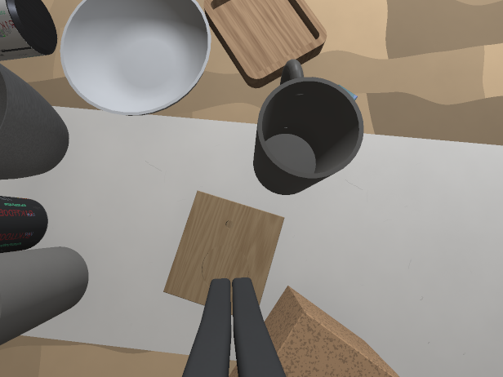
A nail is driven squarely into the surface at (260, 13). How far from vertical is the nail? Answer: 0 degrees
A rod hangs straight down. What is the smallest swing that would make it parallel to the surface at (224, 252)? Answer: 90 degrees
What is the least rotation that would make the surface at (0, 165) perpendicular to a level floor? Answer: 3 degrees
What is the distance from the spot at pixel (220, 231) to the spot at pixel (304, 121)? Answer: 13.1 cm
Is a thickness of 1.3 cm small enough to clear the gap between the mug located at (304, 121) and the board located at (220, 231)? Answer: Yes
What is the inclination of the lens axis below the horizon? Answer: 83 degrees
